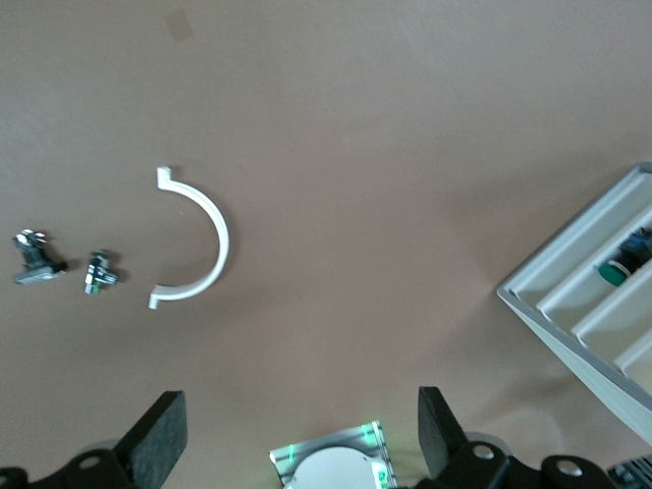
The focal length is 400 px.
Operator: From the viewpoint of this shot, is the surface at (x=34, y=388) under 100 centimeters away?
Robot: Yes
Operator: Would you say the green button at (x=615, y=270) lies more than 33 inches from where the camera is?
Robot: No
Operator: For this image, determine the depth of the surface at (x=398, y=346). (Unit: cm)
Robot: Around 62.6 centimeters
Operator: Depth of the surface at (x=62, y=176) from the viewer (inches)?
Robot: Around 19.4 inches
